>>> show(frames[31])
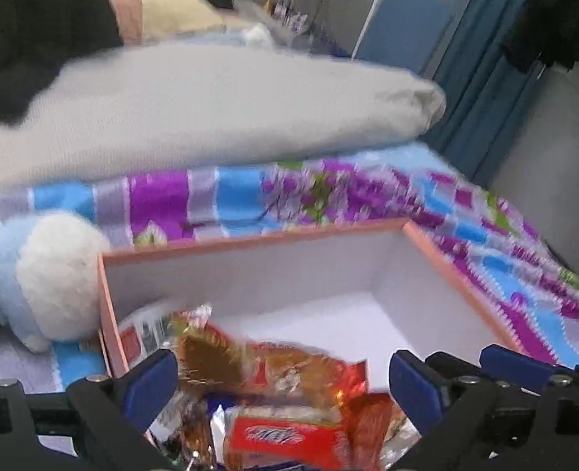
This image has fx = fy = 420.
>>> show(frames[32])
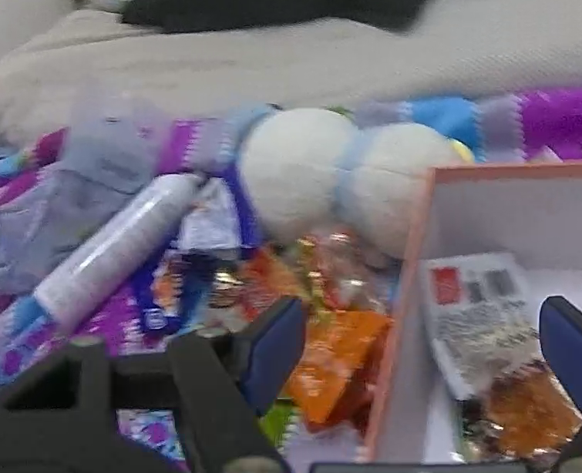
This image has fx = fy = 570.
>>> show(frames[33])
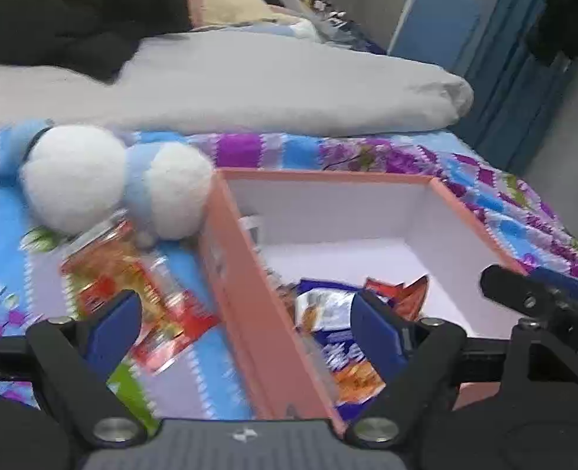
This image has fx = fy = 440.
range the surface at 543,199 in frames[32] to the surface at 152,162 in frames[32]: 16.6 inches
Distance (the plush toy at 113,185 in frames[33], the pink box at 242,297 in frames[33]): 7.6 inches
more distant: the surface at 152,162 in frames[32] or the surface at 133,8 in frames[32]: the surface at 133,8 in frames[32]
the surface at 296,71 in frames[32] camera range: 27.4 inches
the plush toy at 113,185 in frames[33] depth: 18.0 inches
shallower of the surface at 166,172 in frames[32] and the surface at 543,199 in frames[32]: the surface at 543,199 in frames[32]
